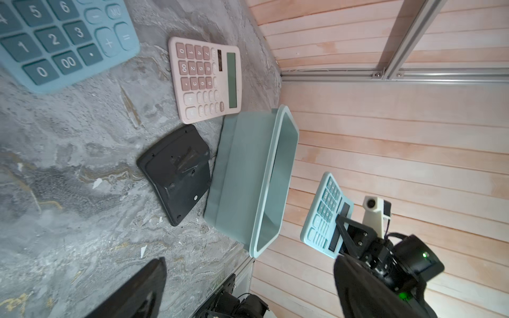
In image terms, the vertical direction the pink calculator at (x=205, y=64) must move to reach the blue calculator at (x=331, y=204) is down.
The blue calculator at (x=331, y=204), as compared with the pink calculator at (x=205, y=64), is found further to the right in the image.
